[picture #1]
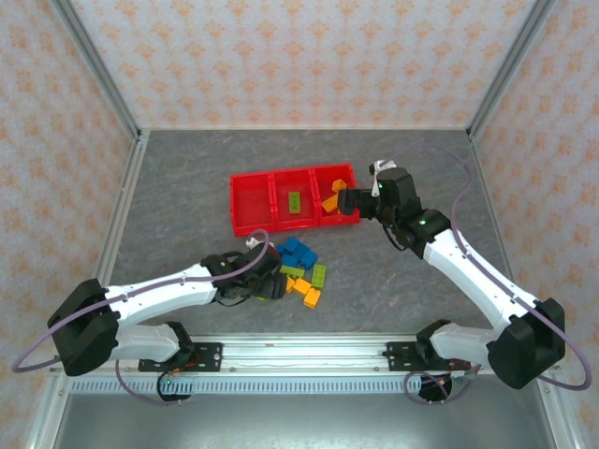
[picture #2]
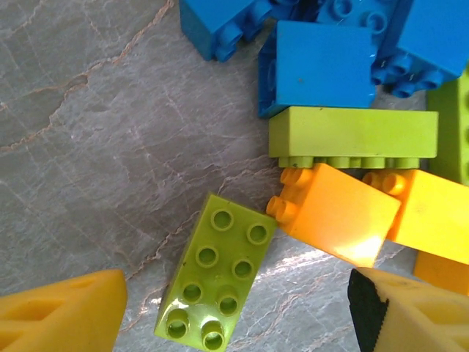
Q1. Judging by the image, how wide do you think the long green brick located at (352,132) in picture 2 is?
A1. 1.0 inches

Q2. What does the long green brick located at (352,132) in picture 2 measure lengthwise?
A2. 2.7 inches

